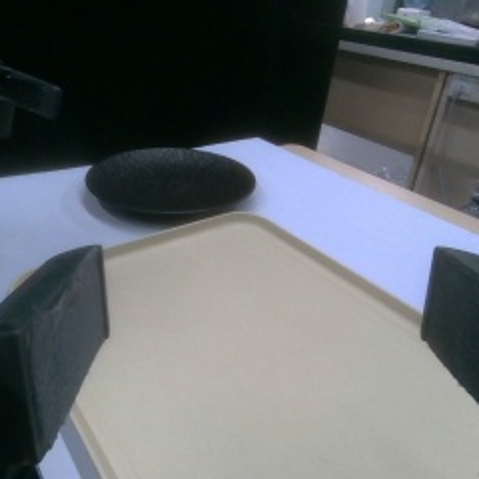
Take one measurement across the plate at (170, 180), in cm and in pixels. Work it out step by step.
Real span ≈ 20.3 cm
Opposite edges: (86, 184), (254, 184)
Apparent span = 254 - 86 = 168 px
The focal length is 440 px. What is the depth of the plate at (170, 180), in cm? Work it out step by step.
Distance from the camera = focal length · real span / apparent span = 440 · 20.3 / 168 = 53.2 cm
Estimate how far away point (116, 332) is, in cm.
32.8
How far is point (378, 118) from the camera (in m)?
1.233
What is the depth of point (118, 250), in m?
0.414
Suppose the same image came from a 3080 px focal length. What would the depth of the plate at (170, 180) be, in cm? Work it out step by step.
Distance from the camera = focal length · real span / apparent span = 3080 · 20.3 / 168 = 372.2 cm
